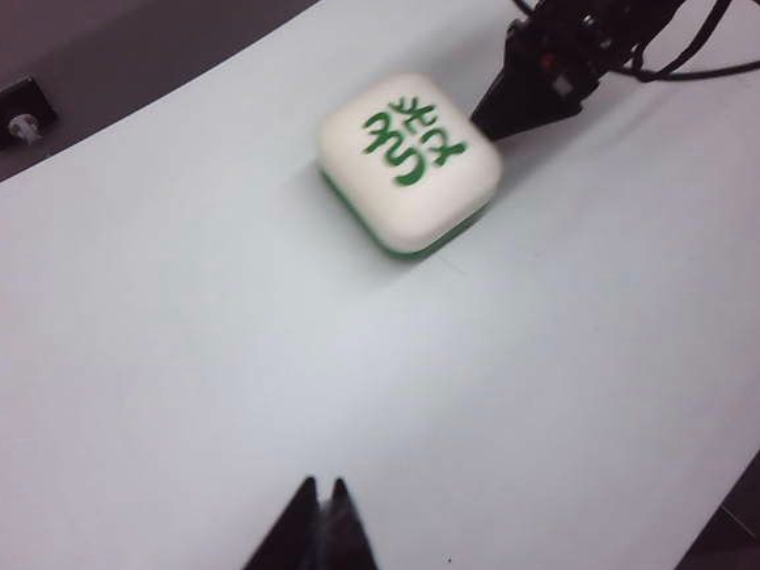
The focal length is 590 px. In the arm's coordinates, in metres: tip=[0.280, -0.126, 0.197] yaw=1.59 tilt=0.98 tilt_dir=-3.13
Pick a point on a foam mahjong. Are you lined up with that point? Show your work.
Foam mahjong: at (409, 163)
Where the gripper would land if lowered straight down: (353, 550)
Gap right in the image ≈ 0.026 m
Gap up in the image ≈ 0.202 m
Image right, in the arm's axes = (cos(yaw), sin(yaw)) = (cos(1.59), sin(1.59)) = (-0.019, 1.000)
Image up, in the arm's axes = (-sin(yaw), cos(yaw)) = (-1.000, -0.019)
Move = gap right × image right + gap up × image up = 0.026 × (-0.019, 1.000) + 0.202 × (-1.000, -0.019) = (-0.202, 0.022) m
New position = tip + move = (0.280, -0.126) + (-0.202, 0.022) = (0.078, -0.104) m
Distance to move = √((-0.202)² + 0.022²) = 0.203 m
Lined up (within 0.02 m)? 0.203 ≥ 0.02, so no
